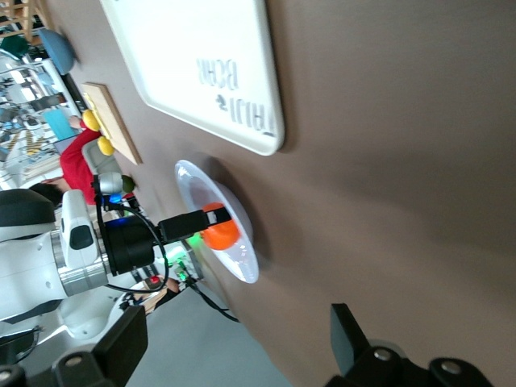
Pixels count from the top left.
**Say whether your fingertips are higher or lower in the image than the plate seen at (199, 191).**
In the image, the fingertips appear lower than the plate seen at (199, 191).

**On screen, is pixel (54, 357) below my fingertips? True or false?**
True.

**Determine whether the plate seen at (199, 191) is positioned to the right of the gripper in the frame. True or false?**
False

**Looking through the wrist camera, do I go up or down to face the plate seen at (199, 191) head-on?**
Up, in its own frame.

